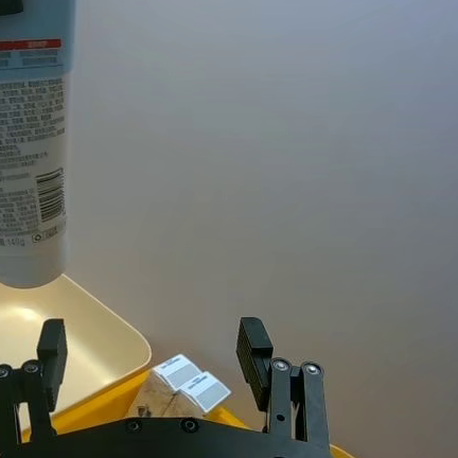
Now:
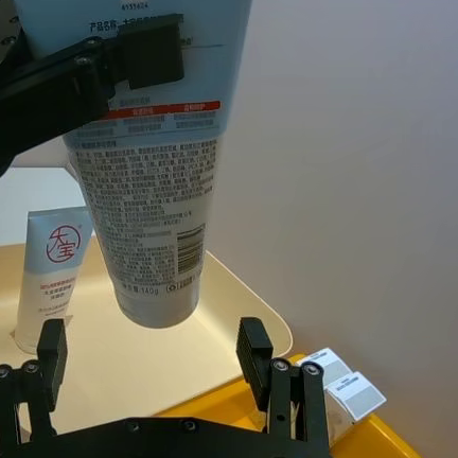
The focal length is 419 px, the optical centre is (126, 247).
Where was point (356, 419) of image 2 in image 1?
[206, 411]
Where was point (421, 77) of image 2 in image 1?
[226, 117]
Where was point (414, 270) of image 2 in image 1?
[239, 275]
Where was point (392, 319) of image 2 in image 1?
[228, 319]
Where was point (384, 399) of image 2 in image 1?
[228, 391]
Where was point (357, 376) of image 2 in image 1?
[206, 375]
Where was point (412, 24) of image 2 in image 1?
[215, 76]
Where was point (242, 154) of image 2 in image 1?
[94, 184]
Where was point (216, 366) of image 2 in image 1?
[83, 388]
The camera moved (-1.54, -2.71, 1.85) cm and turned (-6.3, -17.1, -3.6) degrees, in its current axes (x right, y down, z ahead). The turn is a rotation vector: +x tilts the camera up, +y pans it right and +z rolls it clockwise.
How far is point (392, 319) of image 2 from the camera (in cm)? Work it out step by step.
Match in image 1: (228, 319)
Lens distortion: small
Without the rotation = (228, 319) rotated by (6.3, 17.1, 3.6) degrees = (369, 289)
Disparity in y = 289 - 319 = -30 px
Pixels from centre = 289 - 247 = 42 px
Depth = (focal length · move down - pixels from centre · move ahead) / disparity = (419 · (-2.71) - 42 · 1.85) / (-30) = (-1135.49 - 77.7) / (-30) = -1213.19 / (-30) = 40.4 cm
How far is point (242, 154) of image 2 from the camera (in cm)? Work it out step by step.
Match in image 1: (94, 184)
Lens distortion: small
Without the rotation = (94, 184) rotated by (6.3, 17.1, 3.6) degrees = (227, 136)
Disparity in y = 136 - 154 = -18 px
Pixels from centre = 136 - 247 = -111 px
Depth = (focal length · move down - pixels from centre · move ahead) / disparity = (419 · (-2.71) - (-111) · 1.85) / (-18) = (-1135.49 - (-205.35)) / (-18) = -930.14 / (-18) = 51.7 cm
